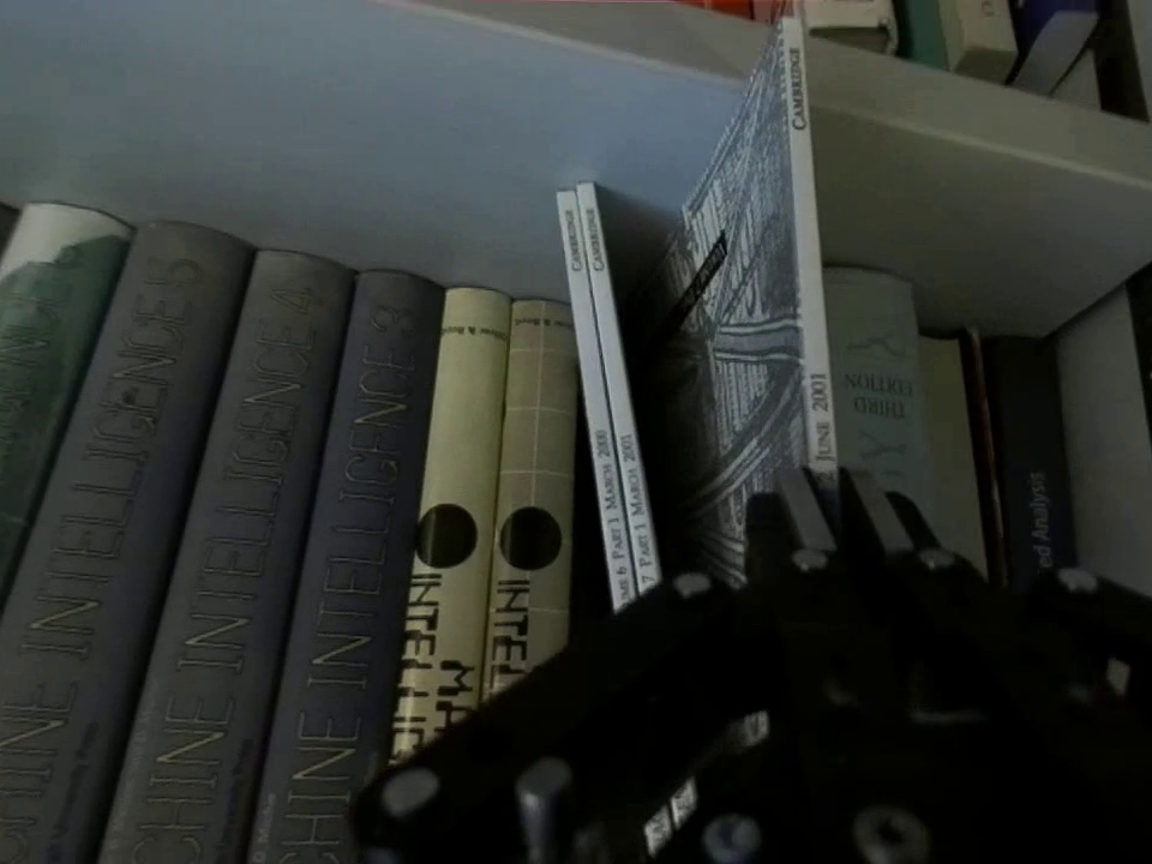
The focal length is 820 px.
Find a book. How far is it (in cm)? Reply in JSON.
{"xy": [185, 793], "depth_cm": 25.3}
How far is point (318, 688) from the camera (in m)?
0.270
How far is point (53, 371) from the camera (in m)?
0.283
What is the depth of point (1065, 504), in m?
0.306
